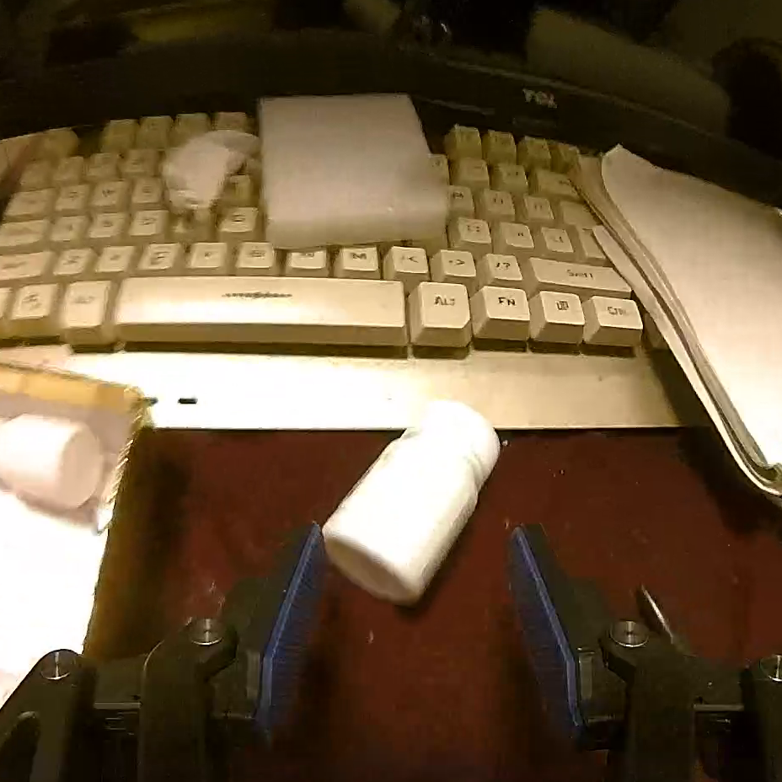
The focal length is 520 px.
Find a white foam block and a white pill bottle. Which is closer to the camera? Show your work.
White foam block: pixel (348, 169), depth: about 18.2 cm
White pill bottle: pixel (415, 506), depth: about 13.6 cm
Compare the depths: 13.6 < 18.2
Answer: white pill bottle
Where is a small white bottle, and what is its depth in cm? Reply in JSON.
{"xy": [38, 456], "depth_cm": 12.5}
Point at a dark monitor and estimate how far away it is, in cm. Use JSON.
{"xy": [337, 29], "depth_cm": 17.2}
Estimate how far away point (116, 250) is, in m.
0.166
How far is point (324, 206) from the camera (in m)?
0.175
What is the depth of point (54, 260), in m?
0.162
